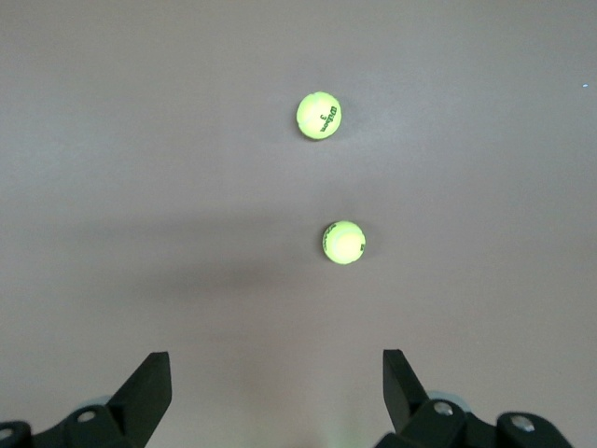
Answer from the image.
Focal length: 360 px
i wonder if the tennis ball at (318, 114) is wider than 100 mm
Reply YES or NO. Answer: NO.
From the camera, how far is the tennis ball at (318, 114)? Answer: 522 mm.
